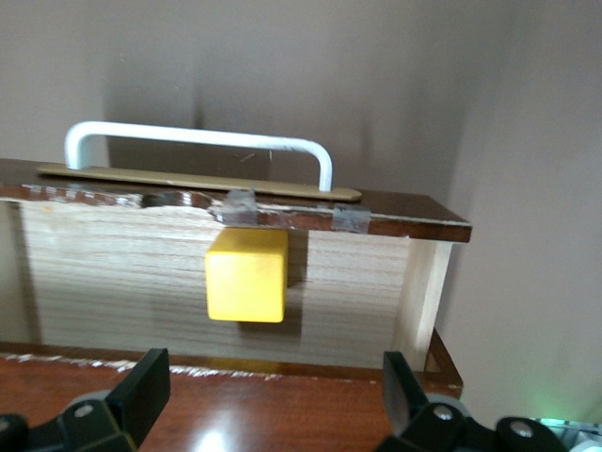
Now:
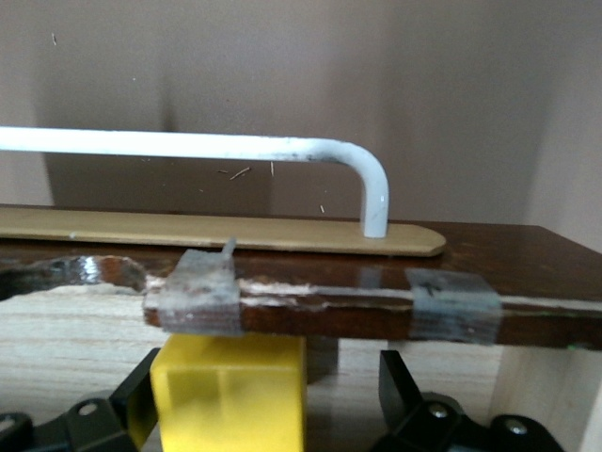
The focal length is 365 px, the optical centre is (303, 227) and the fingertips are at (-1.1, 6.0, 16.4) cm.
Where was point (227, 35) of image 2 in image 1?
[243, 61]
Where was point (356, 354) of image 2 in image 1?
[317, 268]
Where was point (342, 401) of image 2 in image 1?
[309, 299]
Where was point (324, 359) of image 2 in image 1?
[298, 270]
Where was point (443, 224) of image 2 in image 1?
[369, 190]
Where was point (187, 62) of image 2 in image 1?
[214, 77]
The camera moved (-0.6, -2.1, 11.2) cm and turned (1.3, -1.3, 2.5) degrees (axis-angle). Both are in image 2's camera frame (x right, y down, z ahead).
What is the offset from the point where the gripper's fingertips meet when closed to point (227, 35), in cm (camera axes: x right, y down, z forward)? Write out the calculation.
Same point in image 1: (243, 61)
Lens distortion: small
Corrected for the turn = (243, 61) rotated by (-1.3, 1.3, -2.5) degrees = (245, 74)
Shift in y = 74 - 35 = 39 px
Pixels from centre = 74 - 227 = -153 px
Depth = (focal length * move down - pixels from centre * move ahead) / shift = (365 * (-2.1) - (-153) * 11.2) / 39 = (-766.5 - (-1713.6)) / 39 = 947.1 / 39 = 24.3 cm
Right of the camera ≈ -5.1 cm
Down from the camera ≈ -13.0 cm
From the fingertips = (right, down, depth) - fingertips = (-5.1, -13.0, 24.3) - (-1.1, 6.0, 16.4) = (-4.0, -19.0, 7.9) cm
Between the fingers? no
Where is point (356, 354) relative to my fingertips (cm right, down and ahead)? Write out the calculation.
Same point in image 1: (317, 268)
Lens distortion: small
Corrected for the turn = (317, 268) rotated by (-1.3, 1.3, -2.5) degrees = (327, 276)
Shift in y = 276 - 354 = -78 px
Pixels from centre = 276 - 227 = 49 px
Depth = (focal length * move down - pixels from centre * move ahead) / shift = (365 * (-2.1) - 49 * 11.2) / (-78) = (-766.5 - 548.8) / (-78) = -1315.3 / (-78) = 16.9 cm
Right of the camera = (x - centre x) * depth / focal length = (356 - 303) * 16.9 / 365 = 2.5 cm
Down from the camera = (y - centre y) * depth / focal length = (354 - 227) * 16.9 / 365 = 5.9 cm
From the fingertips = (right, down, depth) - fingertips = (2.5, 5.9, 16.9) - (-1.1, 6.0, 16.4) = (3.6, -0.1, 0.5) cm
Between the fingers? maybe
